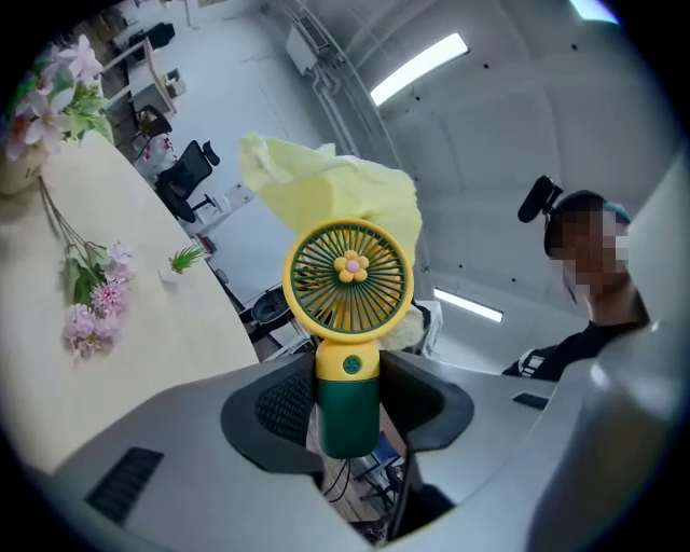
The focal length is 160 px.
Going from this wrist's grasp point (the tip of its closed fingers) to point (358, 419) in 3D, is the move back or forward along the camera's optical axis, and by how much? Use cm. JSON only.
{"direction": "back", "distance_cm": 3.6}

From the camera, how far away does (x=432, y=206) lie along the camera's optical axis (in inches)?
110.81

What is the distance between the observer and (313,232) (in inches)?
3.71

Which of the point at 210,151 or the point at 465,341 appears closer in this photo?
the point at 210,151

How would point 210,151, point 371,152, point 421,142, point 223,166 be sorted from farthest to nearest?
point 371,152
point 421,142
point 223,166
point 210,151

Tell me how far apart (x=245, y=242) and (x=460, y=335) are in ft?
14.296

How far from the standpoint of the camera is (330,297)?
91mm

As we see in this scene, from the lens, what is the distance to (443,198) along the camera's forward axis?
2534 millimetres

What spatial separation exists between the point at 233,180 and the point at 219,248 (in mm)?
1039

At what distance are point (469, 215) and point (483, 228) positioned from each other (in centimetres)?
32.5

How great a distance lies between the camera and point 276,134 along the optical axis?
207.7 cm

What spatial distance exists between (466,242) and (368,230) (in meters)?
3.478

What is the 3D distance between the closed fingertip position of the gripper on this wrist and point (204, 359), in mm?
414

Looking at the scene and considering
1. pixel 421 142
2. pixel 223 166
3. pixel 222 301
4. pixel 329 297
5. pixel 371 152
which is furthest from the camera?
pixel 371 152

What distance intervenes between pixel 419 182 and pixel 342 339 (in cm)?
348.0

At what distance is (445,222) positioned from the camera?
2793 mm

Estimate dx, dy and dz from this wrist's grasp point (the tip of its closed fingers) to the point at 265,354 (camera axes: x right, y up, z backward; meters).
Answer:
(-1.295, -1.259, -2.271)

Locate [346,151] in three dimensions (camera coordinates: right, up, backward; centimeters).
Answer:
(4.2, 205.0, -234.0)

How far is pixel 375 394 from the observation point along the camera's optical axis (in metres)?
0.080

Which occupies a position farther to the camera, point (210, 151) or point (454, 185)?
point (454, 185)

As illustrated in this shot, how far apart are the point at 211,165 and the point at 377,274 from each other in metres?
2.752

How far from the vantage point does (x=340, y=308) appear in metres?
0.090

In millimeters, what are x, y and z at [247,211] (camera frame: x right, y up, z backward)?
(-1486, 966, -2211)

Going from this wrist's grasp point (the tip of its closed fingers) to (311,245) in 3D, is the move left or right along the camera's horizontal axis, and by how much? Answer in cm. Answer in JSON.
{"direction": "left", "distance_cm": 2.7}

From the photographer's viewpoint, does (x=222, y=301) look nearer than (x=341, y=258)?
No

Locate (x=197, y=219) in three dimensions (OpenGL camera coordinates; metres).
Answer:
(-1.973, 0.746, -1.706)

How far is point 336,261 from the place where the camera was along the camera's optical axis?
3.68 inches
